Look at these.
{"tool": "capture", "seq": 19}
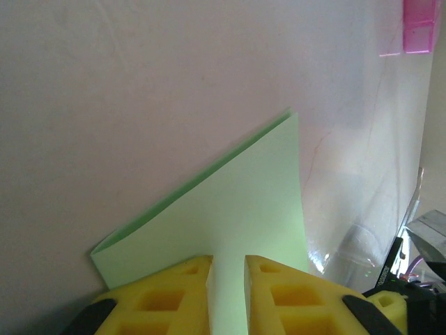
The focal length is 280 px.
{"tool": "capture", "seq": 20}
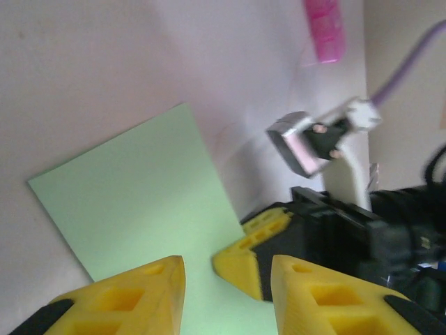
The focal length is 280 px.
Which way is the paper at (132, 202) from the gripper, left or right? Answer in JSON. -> {"value": "left"}
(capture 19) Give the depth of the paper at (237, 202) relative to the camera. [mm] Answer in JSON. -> {"value_mm": 107}
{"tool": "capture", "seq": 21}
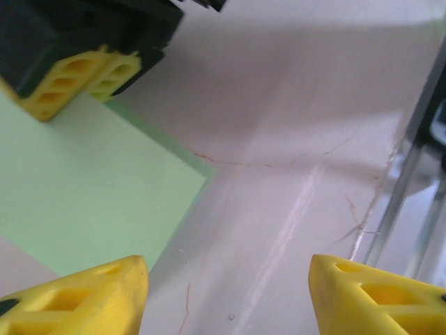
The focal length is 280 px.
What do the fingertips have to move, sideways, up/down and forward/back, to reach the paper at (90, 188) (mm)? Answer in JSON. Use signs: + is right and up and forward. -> {"right_mm": -68, "up_mm": 3, "forward_mm": 49}
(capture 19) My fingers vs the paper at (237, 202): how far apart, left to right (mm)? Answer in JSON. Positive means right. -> {"right_mm": 4}
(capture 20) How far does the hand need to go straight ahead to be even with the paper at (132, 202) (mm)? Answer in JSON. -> {"value_mm": 61}
